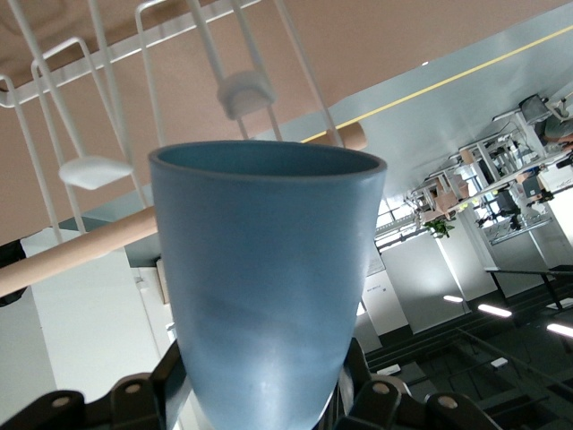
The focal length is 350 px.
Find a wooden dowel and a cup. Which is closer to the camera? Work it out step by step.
Wooden dowel: pixel (81, 250), depth: about 18.1 cm
Cup: pixel (265, 288), depth: about 9.9 cm
Comparison: 9.9 < 18.1
Closer to the camera: cup
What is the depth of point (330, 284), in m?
0.11
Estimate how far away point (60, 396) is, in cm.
10.4
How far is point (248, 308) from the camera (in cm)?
10.2
